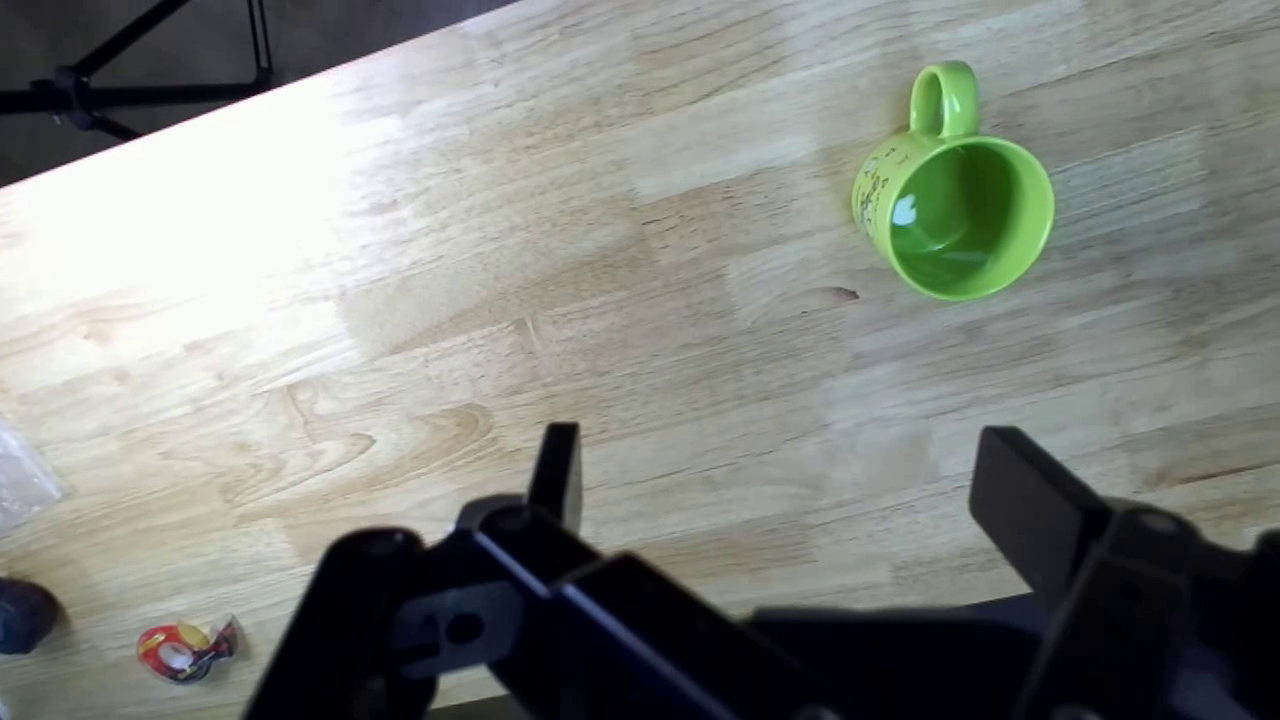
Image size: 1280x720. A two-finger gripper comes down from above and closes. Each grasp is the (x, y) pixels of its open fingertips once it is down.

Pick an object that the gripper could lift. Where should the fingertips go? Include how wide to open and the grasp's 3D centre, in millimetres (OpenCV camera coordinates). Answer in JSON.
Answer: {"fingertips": [[922, 196], [1053, 250]], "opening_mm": 81, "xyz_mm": [190, -77, 406]}

